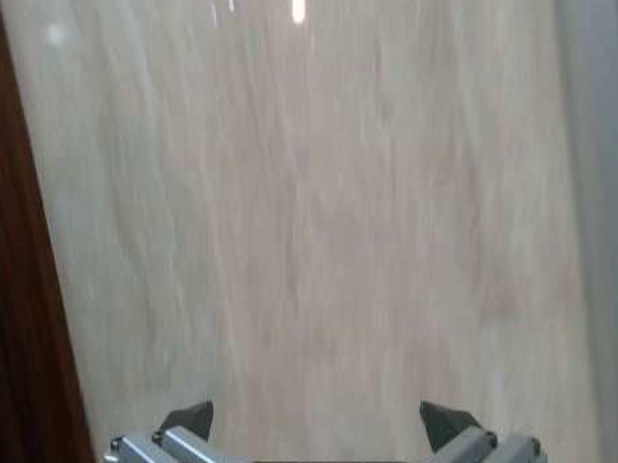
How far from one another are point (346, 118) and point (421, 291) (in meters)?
0.154

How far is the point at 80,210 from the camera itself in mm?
487

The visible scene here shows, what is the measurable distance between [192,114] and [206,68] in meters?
0.038

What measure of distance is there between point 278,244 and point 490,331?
227 mm

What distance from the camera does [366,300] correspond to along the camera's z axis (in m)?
0.457

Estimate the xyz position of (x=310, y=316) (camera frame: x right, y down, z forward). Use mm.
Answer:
(1, 69, 463)

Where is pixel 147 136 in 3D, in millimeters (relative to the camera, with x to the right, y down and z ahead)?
(-178, -77, 479)

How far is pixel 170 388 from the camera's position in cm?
47.9

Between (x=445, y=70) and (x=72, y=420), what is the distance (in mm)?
497

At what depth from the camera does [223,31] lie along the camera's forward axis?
1.530 ft

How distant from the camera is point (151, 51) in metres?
0.477

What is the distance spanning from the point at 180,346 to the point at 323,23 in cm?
30.1

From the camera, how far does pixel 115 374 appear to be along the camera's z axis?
1.599 feet

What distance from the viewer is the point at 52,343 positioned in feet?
1.561

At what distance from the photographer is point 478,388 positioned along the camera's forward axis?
0.439 m

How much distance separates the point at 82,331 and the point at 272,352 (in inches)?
8.90

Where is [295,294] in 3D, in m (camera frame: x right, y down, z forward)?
(-0.015, 0.051, 0.464)

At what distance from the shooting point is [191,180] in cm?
47.4
